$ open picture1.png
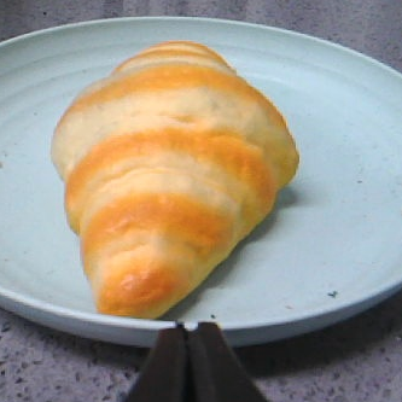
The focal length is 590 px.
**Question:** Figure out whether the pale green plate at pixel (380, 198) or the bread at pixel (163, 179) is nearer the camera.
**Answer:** the bread

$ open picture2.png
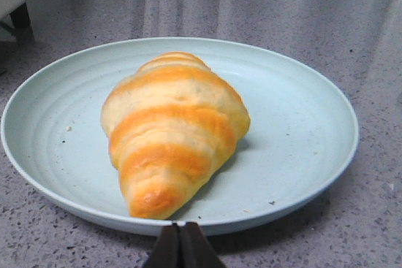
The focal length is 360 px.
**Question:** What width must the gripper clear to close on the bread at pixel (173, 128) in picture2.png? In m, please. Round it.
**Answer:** about 0.08m

